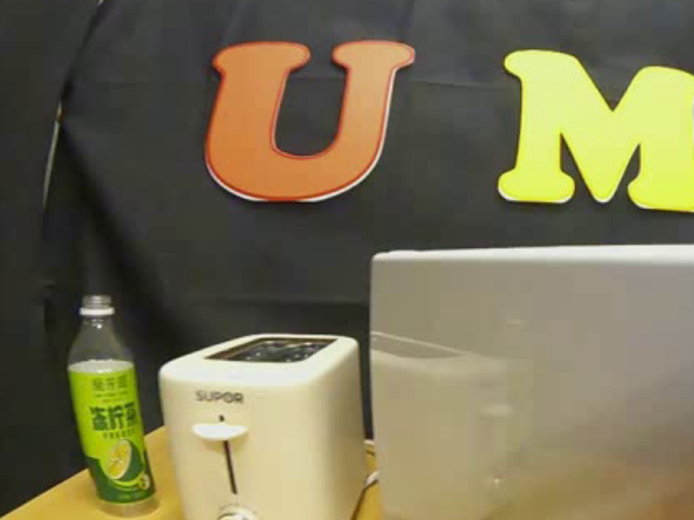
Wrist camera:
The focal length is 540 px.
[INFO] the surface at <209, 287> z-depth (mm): 741
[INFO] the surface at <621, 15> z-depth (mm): 705
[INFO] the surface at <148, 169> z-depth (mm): 772
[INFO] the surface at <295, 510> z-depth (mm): 314
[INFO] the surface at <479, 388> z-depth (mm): 212
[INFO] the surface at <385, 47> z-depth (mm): 744
